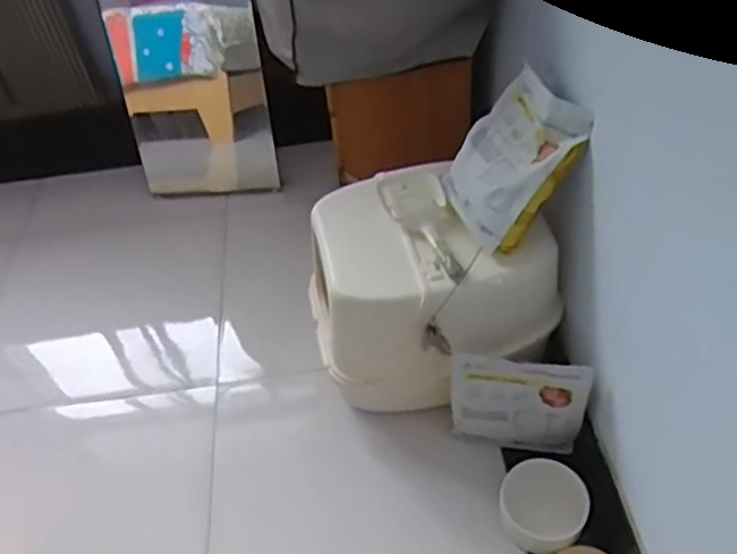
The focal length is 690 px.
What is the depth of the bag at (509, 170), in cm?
131.0
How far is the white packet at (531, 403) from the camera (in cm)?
135.8
